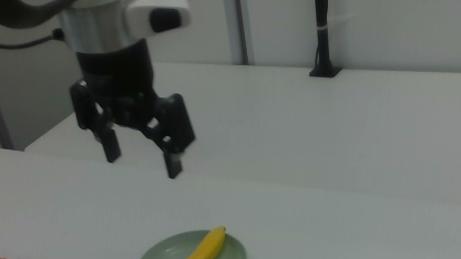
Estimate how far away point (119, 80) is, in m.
0.693
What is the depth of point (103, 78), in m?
0.690
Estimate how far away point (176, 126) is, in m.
0.720
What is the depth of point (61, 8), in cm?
60.1
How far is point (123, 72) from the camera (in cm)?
68.9
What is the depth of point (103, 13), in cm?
64.1
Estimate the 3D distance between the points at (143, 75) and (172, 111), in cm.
4.7
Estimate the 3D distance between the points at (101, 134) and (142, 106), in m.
0.090
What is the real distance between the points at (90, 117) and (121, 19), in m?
0.180
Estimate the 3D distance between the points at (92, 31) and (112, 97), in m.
0.078
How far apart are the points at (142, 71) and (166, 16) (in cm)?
6.5
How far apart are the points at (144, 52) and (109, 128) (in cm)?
13.5
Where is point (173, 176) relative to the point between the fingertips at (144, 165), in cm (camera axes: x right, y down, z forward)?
3.7, 1.5, -3.1
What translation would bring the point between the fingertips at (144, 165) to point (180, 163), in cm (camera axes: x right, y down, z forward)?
4.5, 0.0, -3.8
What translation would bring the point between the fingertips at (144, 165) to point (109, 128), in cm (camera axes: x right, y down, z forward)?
-4.2, -4.4, -0.2
